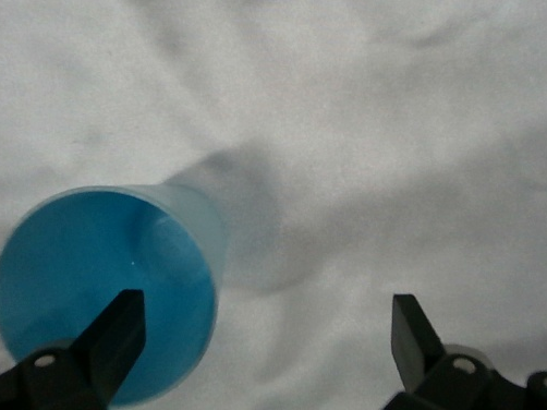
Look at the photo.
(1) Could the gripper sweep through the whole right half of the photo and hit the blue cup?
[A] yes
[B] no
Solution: B
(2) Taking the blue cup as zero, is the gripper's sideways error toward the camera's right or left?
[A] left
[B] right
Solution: B
